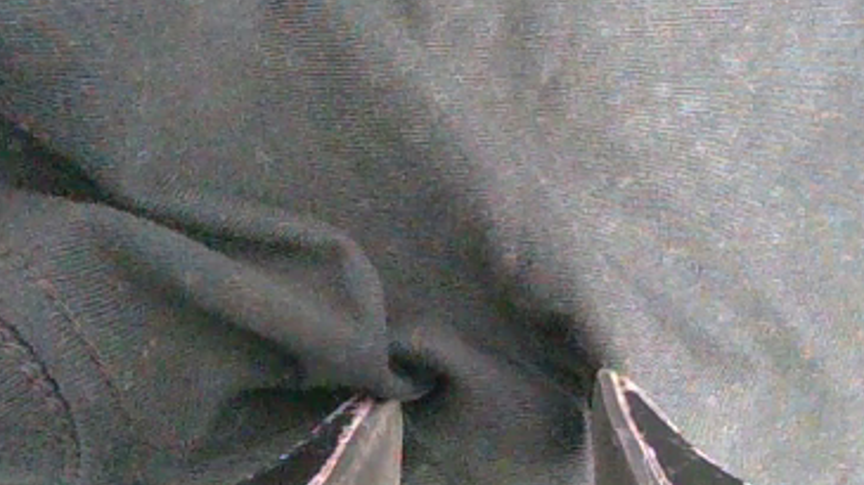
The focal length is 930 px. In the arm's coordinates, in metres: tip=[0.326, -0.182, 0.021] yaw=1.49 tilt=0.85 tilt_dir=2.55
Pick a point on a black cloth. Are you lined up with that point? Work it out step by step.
Black cloth: at (211, 72)
Going straight down, the gripper lands at: (470, 394)
Gap right in the image ≈ -0.040 m
Gap up in the image ≈ 0.052 m
Image right, in the arm's axes = (cos(yaw), sin(yaw)) = (cos(1.49), sin(1.49)) = (0.081, 0.997)
Image up, in the arm's axes = (-sin(yaw), cos(yaw)) = (-0.997, 0.081)
Move = gap right × image right + gap up × image up = -0.040 × (0.081, 0.997) + 0.052 × (-0.997, 0.081) = (-0.055, -0.036) m
Goal = tip + move = (0.326, -0.182) + (-0.055, -0.036) = (0.271, -0.218) m
Length of the move = √((-0.055)² + (-0.036)²) = 0.066 m
Lined up (within 0.02 m)? 0.066 ≥ 0.02, so no
